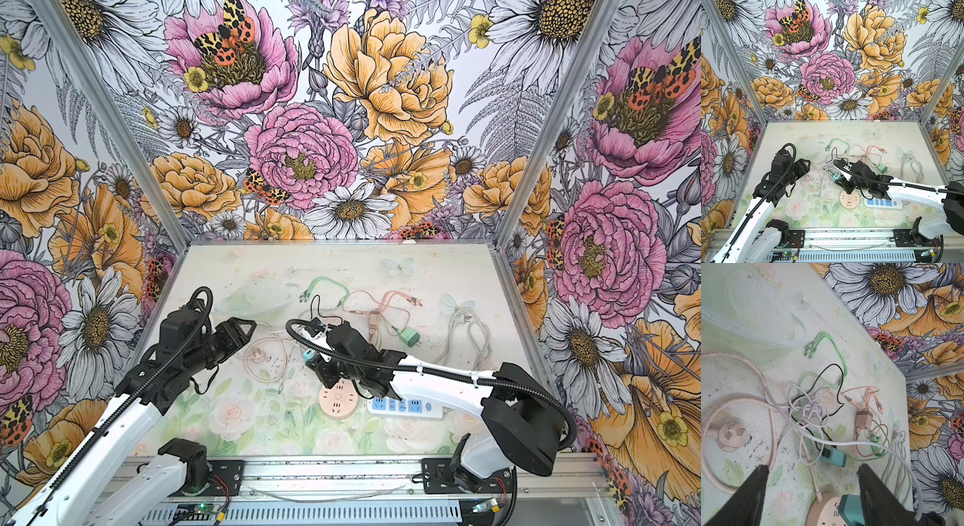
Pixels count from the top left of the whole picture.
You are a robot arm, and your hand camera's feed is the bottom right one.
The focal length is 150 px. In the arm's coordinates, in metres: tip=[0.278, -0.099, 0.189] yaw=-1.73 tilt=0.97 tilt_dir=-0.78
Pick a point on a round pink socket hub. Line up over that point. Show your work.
Round pink socket hub: at (822, 511)
Going straight down, the gripper lands at: (734, 451)
Error right in the picture ≈ 0.158 m
Error up in the picture ≈ -0.108 m
Picture right, in the arm's axes = (cos(yaw), sin(yaw)) = (cos(-1.73), sin(-1.73)) = (-0.159, -0.987)
Picture up, in the arm's axes = (-sin(yaw), cos(yaw)) = (0.987, -0.159)
Move = error right · picture right + error up · picture up = 0.158 · (-0.159, -0.987) + (-0.108) · (0.987, -0.159) = (-0.132, -0.139) m
Target = tip + move = (0.278, -0.099) + (-0.132, -0.139) = (0.146, -0.238) m
Length of the move = √((-0.132)² + (-0.139)²) = 0.192 m
Lined up to begin with (within 0.02 m)? 0.192 ≥ 0.02, so no
